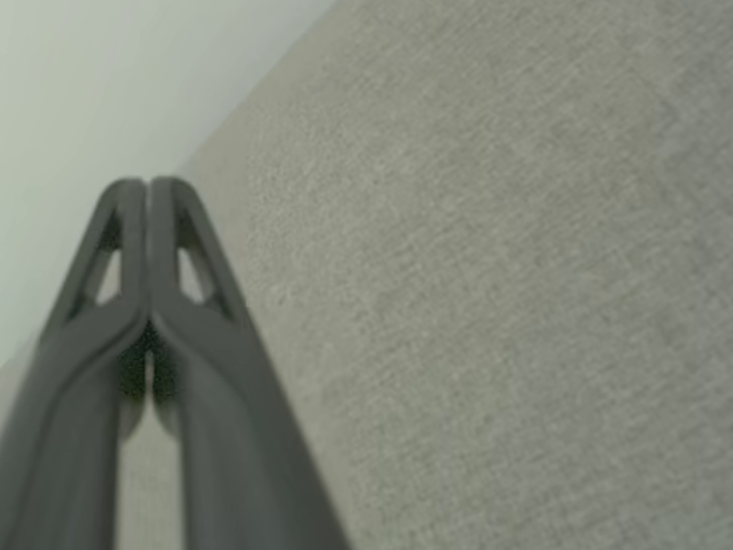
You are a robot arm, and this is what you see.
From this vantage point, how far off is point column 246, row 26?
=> 0.623 meters
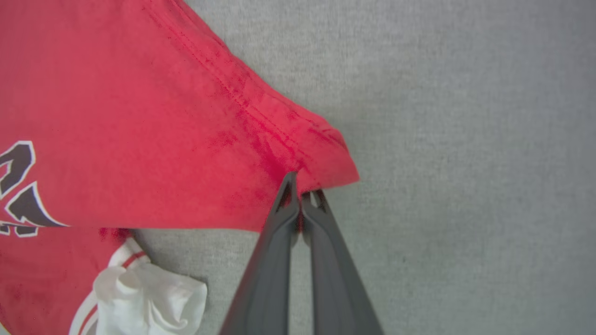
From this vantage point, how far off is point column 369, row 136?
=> 0.149 meters
